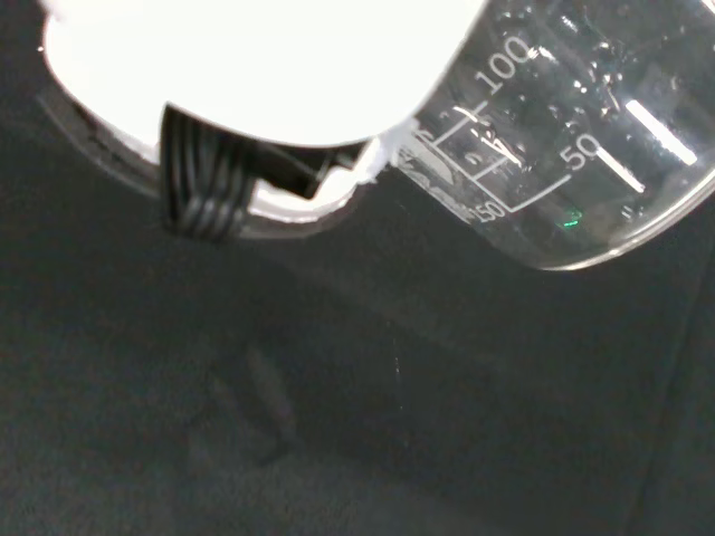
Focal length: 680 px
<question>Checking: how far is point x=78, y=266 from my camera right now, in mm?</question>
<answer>237 millimetres</answer>
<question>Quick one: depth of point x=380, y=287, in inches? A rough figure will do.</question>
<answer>11 inches</answer>
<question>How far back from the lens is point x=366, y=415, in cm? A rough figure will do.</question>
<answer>28 centimetres</answer>
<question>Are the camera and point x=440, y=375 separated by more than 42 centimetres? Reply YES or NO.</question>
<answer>NO</answer>
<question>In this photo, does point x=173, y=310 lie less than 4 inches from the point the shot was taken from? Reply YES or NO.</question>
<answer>NO</answer>
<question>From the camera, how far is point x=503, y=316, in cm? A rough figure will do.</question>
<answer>32 centimetres</answer>
